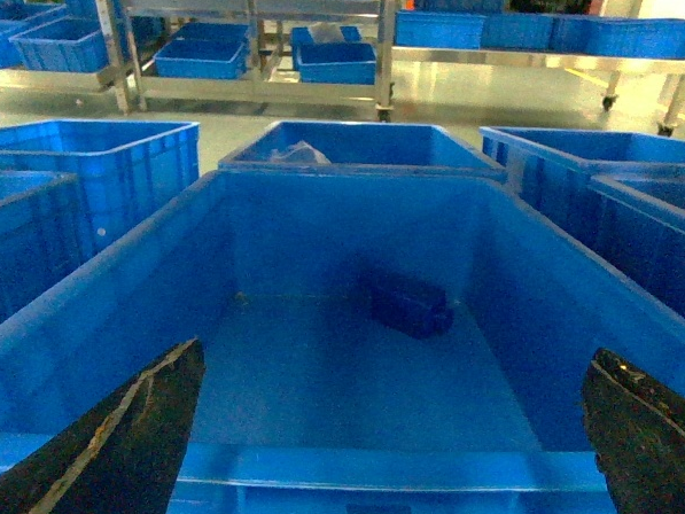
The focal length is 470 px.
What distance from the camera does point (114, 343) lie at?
0.281 meters

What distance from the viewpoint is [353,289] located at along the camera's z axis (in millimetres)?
562

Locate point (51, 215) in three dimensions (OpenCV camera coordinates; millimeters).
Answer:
(-287, -41, 464)

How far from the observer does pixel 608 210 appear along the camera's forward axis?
0.500 meters

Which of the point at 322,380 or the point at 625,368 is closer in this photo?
the point at 625,368

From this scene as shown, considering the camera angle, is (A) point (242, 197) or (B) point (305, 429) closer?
(B) point (305, 429)

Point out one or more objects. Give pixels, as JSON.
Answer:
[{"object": "large blue bin", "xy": [356, 474]}, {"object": "clear plastic bag", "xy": [300, 152]}]

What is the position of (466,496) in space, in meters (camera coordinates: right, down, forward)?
(0.041, 0.080, 0.152)

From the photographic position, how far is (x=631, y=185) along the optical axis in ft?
1.760

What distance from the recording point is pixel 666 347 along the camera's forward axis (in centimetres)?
22.1

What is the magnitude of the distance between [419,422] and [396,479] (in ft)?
0.817

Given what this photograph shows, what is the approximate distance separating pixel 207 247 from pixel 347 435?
8.80 inches

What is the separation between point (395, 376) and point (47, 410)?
287 mm

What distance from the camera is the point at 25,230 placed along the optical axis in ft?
1.401

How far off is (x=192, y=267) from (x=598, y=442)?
0.378 meters

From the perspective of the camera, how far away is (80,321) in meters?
0.246

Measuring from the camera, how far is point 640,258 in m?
0.447

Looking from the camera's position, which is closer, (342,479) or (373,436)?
(342,479)
